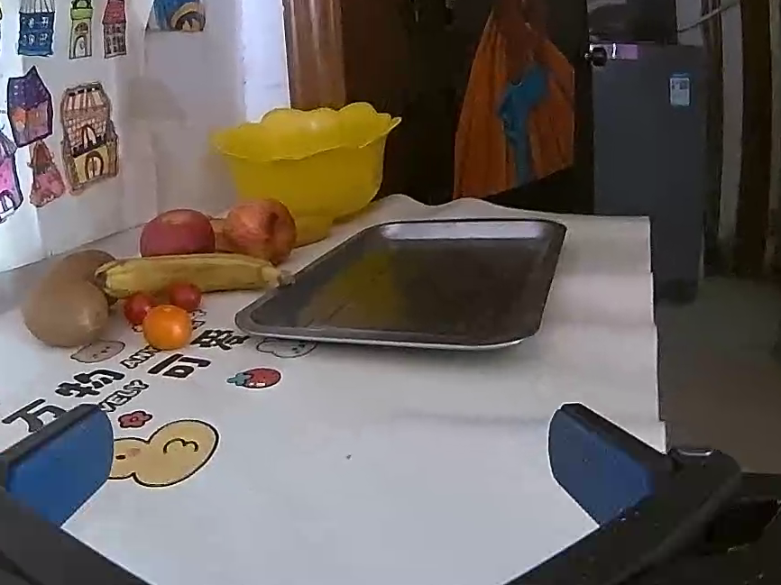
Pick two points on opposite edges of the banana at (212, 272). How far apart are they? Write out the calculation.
Real size ≈ 14.5 cm
Edges: (96, 280), (279, 268)
Size in pixels = √((279 − 96)² + (280 − 268)²) = 183 px
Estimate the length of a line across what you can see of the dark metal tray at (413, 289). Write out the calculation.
Real size ≈ 21.3 cm
Edges: (270, 290), (552, 281)
Size in pixels = √((552 − 270)² + (290 − 281)²) = 282 px
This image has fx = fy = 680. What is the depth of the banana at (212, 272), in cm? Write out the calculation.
Distance = focal length × real size ÷ size in pixels = 680 × 14.5 ÷ 183 = 53.9 cm
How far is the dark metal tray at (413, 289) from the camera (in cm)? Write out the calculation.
Distance = focal length × real size ÷ size in pixels = 680 × 21.3 ÷ 282 = 51.4 cm
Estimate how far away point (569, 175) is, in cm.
159.8
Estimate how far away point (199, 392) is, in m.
0.385
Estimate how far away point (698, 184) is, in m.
1.958
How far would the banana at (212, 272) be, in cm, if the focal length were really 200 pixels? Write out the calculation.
Distance = focal length × real size ÷ size in pixels = 200 × 14.5 ÷ 183 = 15.8 cm
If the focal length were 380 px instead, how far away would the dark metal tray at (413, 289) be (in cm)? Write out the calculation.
Distance = focal length × real size ÷ size in pixels = 380 × 21.3 ÷ 282 = 28.7 cm
